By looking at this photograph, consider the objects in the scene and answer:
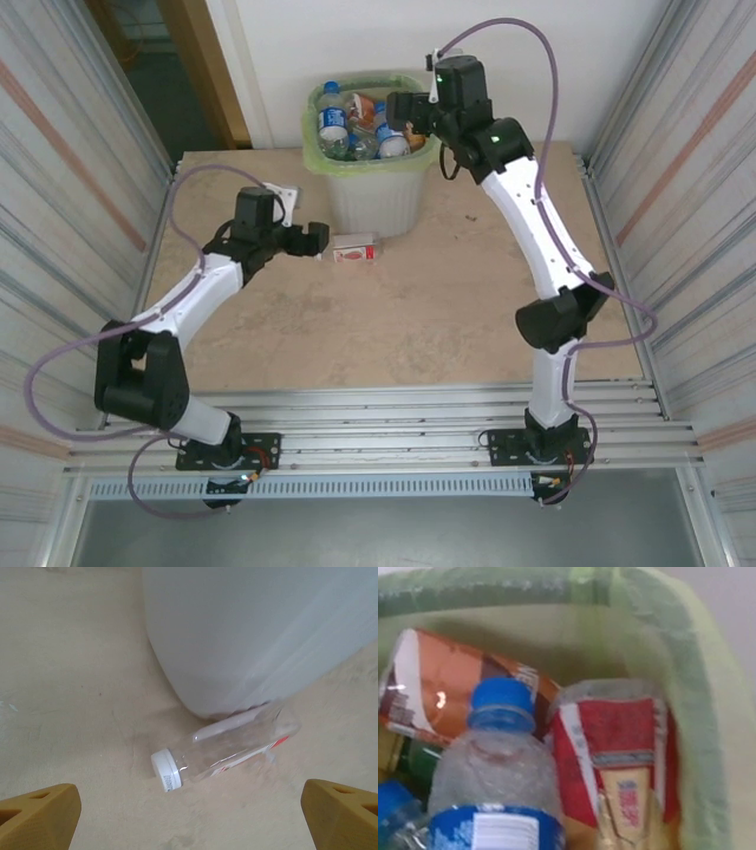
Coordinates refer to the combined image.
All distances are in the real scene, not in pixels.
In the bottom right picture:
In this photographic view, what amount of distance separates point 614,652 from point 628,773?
3.96 inches

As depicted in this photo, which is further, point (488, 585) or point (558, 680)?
point (558, 680)

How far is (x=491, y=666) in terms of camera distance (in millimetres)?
288

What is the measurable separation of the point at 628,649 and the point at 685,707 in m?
0.082

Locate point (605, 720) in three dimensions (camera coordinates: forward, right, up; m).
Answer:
(0.238, 0.016, -0.005)

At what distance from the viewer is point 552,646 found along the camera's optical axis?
1.082 feet

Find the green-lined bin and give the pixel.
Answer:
(716, 718)

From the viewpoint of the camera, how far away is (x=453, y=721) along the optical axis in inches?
10.69

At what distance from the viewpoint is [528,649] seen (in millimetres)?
335

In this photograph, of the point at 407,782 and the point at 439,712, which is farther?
the point at 407,782

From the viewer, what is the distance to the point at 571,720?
9.48 inches

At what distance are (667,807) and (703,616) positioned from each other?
92 millimetres

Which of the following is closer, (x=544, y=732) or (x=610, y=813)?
(x=610, y=813)

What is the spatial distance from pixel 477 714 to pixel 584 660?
105mm

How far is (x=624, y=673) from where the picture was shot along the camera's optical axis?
0.316 metres

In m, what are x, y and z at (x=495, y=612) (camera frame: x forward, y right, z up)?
(0.315, -0.042, 0.056)

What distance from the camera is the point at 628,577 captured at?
11.06 inches

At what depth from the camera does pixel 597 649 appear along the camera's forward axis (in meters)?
0.322
